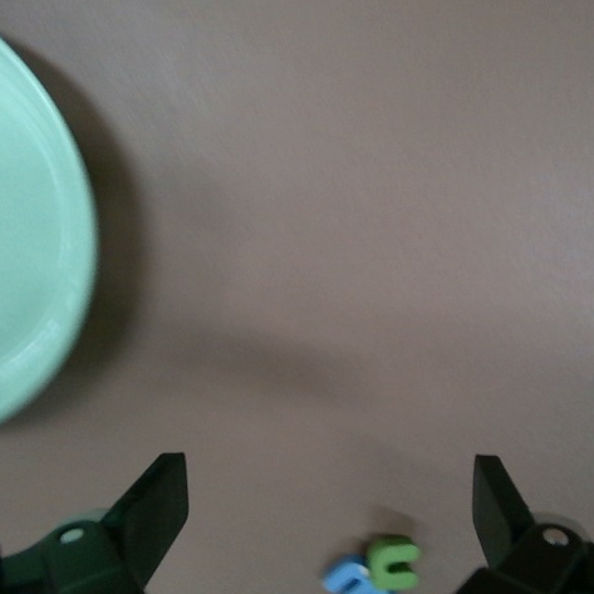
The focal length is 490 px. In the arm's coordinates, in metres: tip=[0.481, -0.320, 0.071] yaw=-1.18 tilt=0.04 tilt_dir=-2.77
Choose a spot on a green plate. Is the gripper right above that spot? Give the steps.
Green plate: pixel (25, 236)
Spot straight below the gripper: (340, 402)
Gap right in the image: about -0.143 m
Gap up in the image: about 0.085 m
Image right, in the arm's axes = (cos(yaw), sin(yaw)) = (cos(-1.18), sin(-1.18)) = (0.381, -0.925)
Image up, in the arm's axes = (-sin(yaw), cos(yaw)) = (0.925, 0.381)
Move = gap right * image right + gap up * image up = -0.143 * (0.381, -0.925) + 0.085 * (0.925, 0.381) = (0.024, 0.165) m
New position = tip + move = (0.481, -0.320) + (0.024, 0.165) = (0.505, -0.155) m
Distance to move = sqrt(0.024^2 + 0.165^2) = 0.167 m
Lined up (within 0.02 m)? 0.167 >= 0.02, so no
